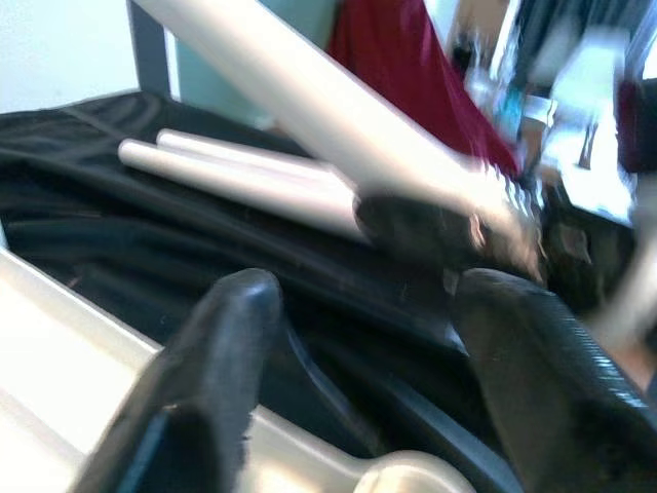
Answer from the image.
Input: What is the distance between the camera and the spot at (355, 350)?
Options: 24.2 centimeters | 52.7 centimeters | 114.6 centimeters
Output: 24.2 centimeters
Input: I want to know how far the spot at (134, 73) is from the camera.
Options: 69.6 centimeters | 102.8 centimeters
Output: 69.6 centimeters
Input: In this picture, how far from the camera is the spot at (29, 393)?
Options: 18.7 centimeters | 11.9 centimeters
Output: 18.7 centimeters
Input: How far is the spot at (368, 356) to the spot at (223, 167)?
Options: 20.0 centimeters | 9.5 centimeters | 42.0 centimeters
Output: 20.0 centimeters
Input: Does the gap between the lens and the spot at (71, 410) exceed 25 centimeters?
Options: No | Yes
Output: No
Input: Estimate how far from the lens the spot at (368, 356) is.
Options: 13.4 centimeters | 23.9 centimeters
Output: 23.9 centimeters
